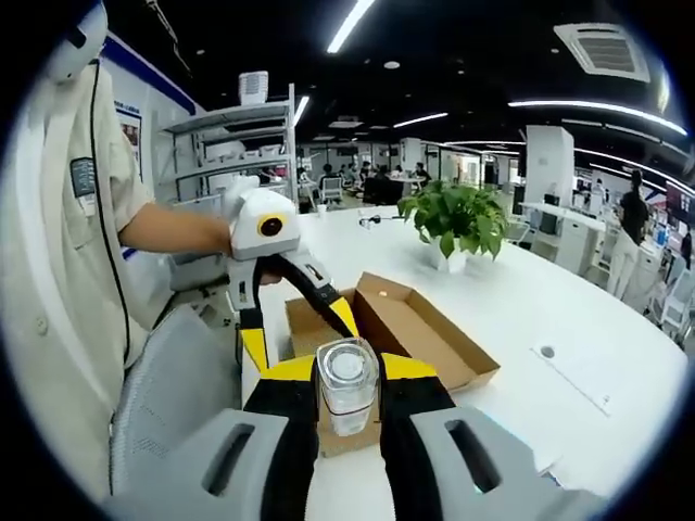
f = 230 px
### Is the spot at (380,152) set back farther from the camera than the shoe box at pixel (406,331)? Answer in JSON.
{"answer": true}

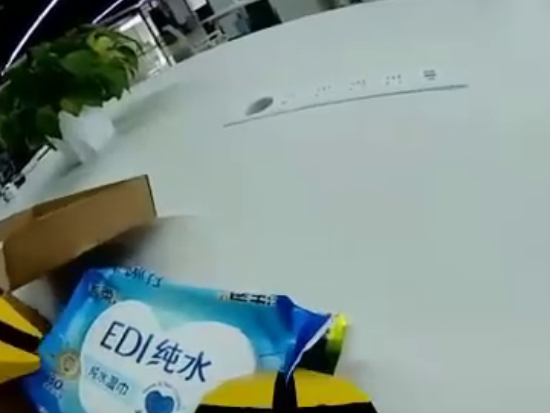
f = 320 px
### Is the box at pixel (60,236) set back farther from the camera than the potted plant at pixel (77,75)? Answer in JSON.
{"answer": false}

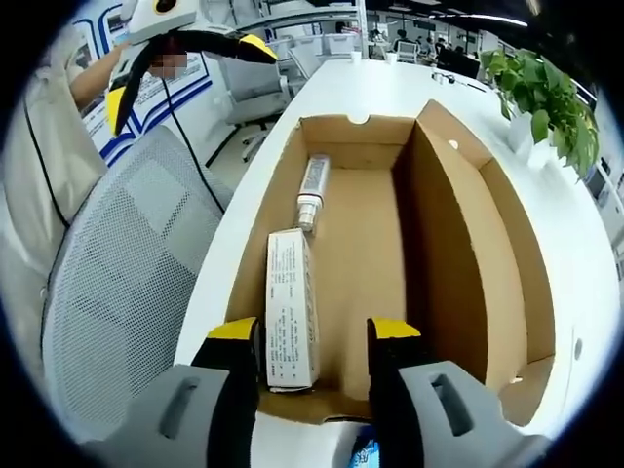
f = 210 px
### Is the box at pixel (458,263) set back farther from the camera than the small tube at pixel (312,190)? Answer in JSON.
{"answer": false}

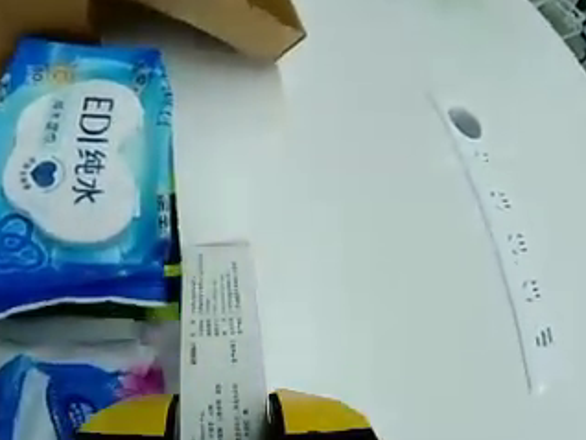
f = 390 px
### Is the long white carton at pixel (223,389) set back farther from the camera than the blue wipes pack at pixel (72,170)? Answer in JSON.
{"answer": false}

